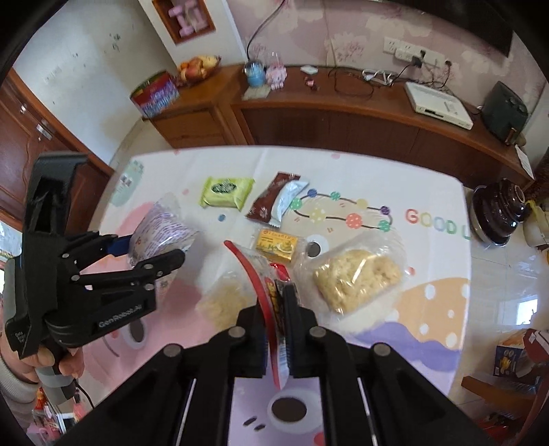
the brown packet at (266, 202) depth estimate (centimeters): 24.4
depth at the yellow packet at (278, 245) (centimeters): 22.4
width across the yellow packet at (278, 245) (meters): 0.028
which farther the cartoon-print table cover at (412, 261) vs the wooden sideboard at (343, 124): wooden sideboard
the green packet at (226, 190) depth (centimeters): 26.7
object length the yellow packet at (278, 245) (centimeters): 4.3
